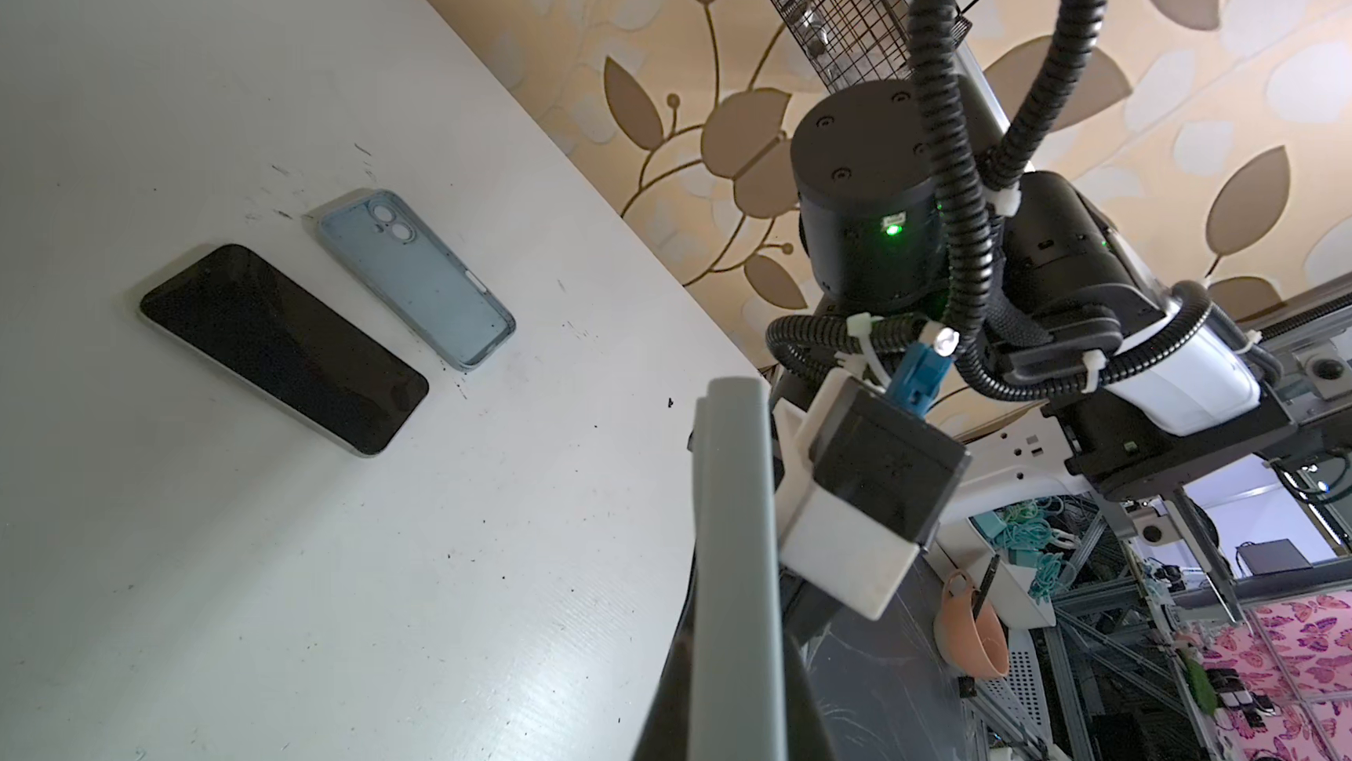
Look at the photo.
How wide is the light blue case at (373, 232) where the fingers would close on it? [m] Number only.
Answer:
0.071
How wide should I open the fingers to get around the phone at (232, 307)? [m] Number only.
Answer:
0.067
